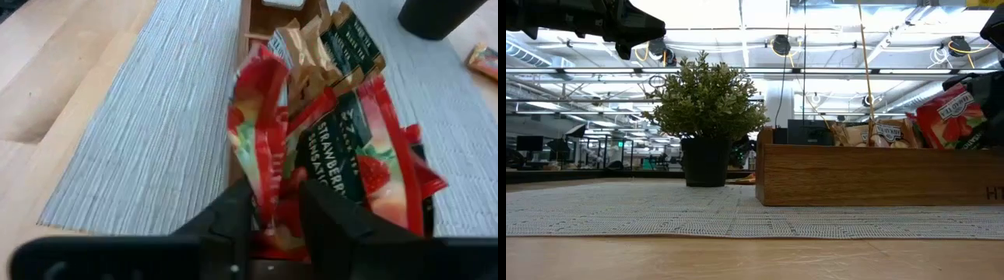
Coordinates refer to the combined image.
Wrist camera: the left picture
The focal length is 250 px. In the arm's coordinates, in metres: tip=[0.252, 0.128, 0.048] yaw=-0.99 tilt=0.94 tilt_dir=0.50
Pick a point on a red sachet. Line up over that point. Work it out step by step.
Red sachet: at (260, 133)
Spot straight below the gripper: (274, 184)
Offset right in the picture ≈ -0.008 m
Offset up in the picture ≈ 0.016 m
Picture right, in the arm's axes = (cos(yaw), sin(yaw)) = (cos(-0.99), sin(-0.99)) = (0.549, -0.836)
Picture up, in the arm's axes = (-sin(yaw), cos(yaw)) = (0.836, 0.549)
Move = offset right × picture right + offset up × picture up = -0.008 × (0.549, -0.836) + 0.016 × (0.836, 0.549) = (0.009, 0.015) m
Target = tip + move = (0.252, 0.128) + (0.009, 0.015) = (0.261, 0.143) m
Length of the move = √(0.009² + 0.015²) = 0.017 m
Lined up already (within 0.02 m)? 0.017 < 0.02, so yes
